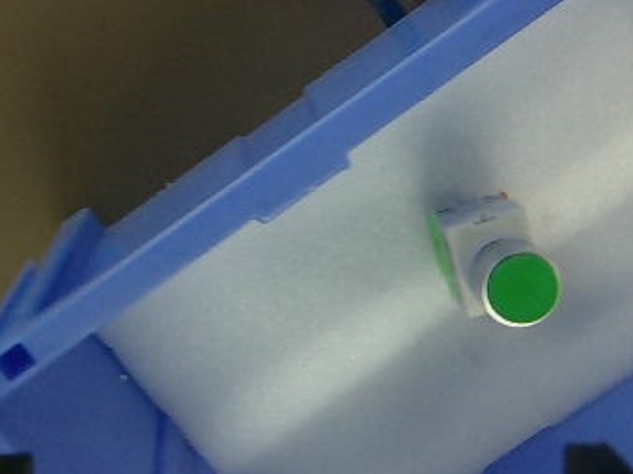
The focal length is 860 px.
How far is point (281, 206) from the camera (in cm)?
24.1
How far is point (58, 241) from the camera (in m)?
0.338
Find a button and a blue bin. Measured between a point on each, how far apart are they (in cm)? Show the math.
Button: pixel (505, 275), depth: about 31.8 cm
Blue bin: pixel (245, 200), depth: about 24.0 cm
Offset in the image plane: about 10.2 cm
Depth offset = 31.8 - 24.0 = 7.8 cm
Straight-line distance = sqrt(offset in the image plane^2 + depth offset^2) = sqrt(10.2^2 + 7.8^2) = 12.8 cm
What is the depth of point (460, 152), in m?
0.361
